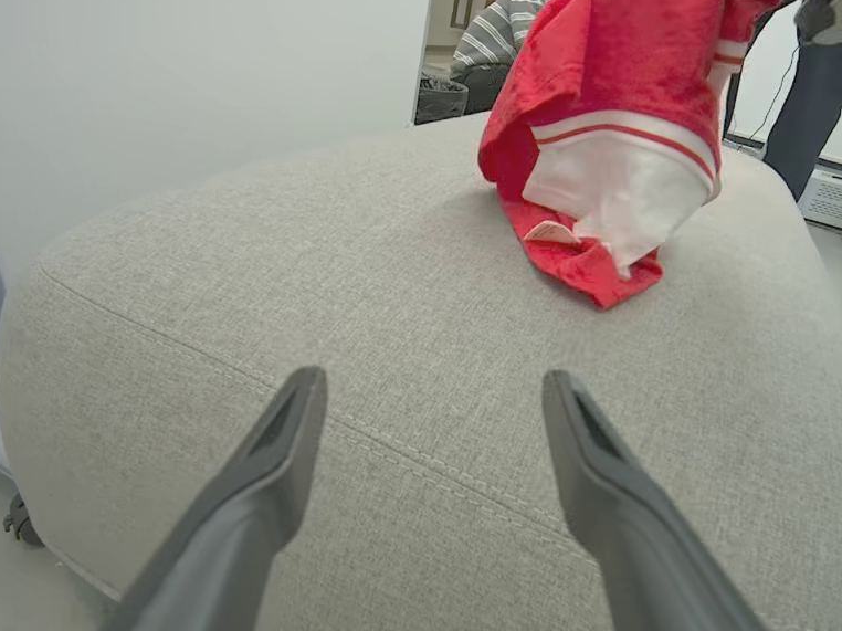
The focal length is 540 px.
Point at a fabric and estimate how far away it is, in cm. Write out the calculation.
Pixel: (597, 157)
Edge pixels: (507, 85), (718, 151)
Apparent span = √((718 − 507)² + (151 − 85)²) = 221 px
Real span ≈ 12.6 cm
Distance from the camera = focal length × real span ÷ apparent span = 540 × 12.6 ÷ 221 = 30.8 cm
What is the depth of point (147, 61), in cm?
60.3
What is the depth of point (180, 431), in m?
0.259
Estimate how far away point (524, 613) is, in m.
0.207
